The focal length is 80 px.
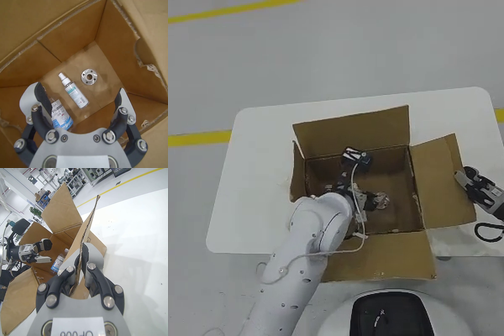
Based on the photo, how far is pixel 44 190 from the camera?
504.0cm

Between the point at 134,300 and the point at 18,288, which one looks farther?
the point at 18,288

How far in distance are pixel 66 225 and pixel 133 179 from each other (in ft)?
7.310

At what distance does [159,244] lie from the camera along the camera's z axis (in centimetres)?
21.7

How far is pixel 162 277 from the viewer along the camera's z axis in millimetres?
182

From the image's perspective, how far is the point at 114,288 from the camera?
0.072 meters

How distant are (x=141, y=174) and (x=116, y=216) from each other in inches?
80.68

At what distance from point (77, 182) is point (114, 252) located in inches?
231.72

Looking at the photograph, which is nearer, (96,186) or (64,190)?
(64,190)

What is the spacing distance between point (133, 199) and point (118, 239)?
9.47 inches

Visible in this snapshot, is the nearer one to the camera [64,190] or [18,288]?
[64,190]

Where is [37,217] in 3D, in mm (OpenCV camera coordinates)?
(-4214, -3050, 6458)

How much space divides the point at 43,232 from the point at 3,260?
0.721 ft

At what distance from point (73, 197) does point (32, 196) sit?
2.983m

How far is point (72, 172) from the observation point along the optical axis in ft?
13.909

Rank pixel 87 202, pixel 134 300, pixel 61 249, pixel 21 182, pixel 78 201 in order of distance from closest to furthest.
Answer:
pixel 134 300
pixel 61 249
pixel 87 202
pixel 78 201
pixel 21 182

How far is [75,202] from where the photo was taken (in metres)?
3.806

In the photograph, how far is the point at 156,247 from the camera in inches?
8.62

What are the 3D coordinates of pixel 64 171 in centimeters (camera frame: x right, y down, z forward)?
(-121.8, -503.7, 427.2)

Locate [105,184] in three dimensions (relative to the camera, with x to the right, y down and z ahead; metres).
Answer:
(0.704, -2.221, 2.351)

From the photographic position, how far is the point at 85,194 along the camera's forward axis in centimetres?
329.0

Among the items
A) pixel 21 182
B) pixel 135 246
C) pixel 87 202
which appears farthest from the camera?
pixel 21 182

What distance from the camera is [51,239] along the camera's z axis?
425 millimetres
